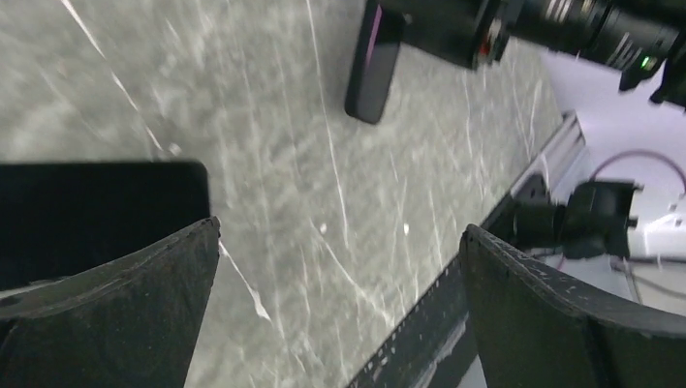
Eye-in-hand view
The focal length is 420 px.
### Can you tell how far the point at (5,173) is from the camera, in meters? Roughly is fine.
0.24 m

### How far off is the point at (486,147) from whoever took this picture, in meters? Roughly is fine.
0.55 m

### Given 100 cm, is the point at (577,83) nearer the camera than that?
Yes

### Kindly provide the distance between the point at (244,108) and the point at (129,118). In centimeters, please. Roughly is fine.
9 cm

